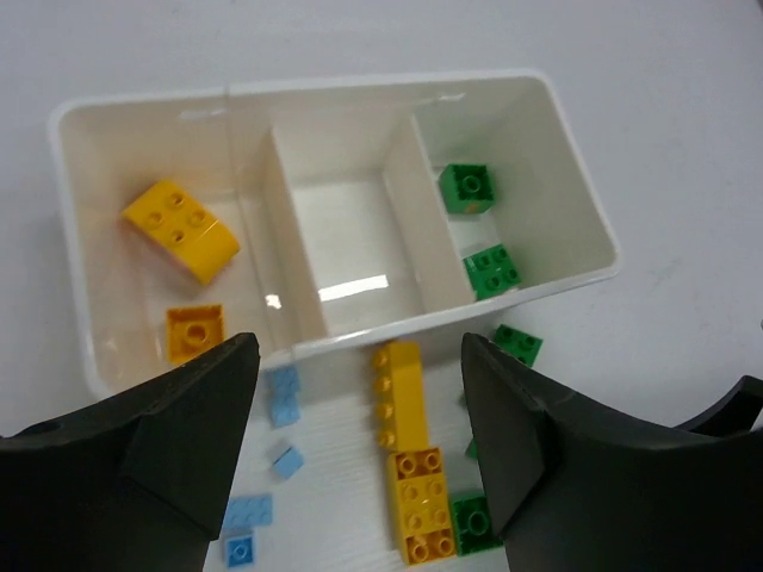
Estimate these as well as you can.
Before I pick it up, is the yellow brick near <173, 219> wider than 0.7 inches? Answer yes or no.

Yes

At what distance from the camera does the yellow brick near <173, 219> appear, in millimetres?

260

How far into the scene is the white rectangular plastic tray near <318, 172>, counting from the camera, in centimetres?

32.4

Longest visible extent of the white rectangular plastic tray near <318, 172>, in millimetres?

276

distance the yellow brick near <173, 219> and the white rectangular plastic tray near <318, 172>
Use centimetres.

10.6

